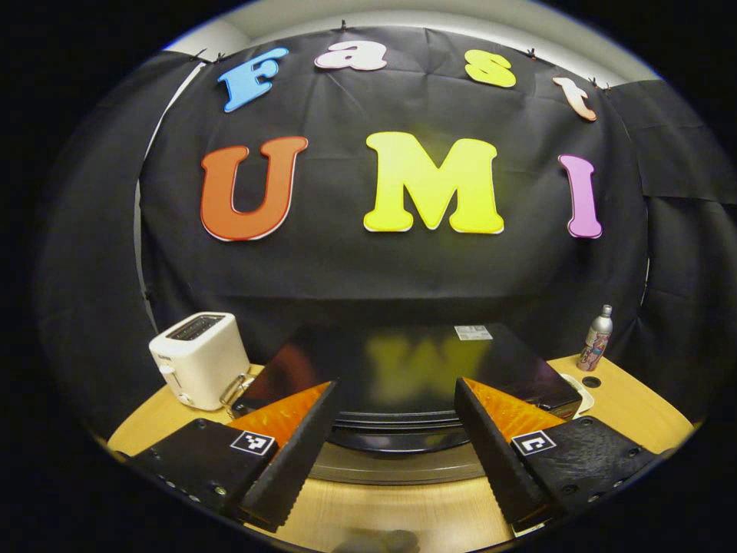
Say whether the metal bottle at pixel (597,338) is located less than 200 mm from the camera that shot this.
No.

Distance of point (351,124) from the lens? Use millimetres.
491 mm.

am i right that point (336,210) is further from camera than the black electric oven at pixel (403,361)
Yes.

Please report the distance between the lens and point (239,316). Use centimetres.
52.9 cm.

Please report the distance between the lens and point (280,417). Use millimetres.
94 mm.

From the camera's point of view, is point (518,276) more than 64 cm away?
No.

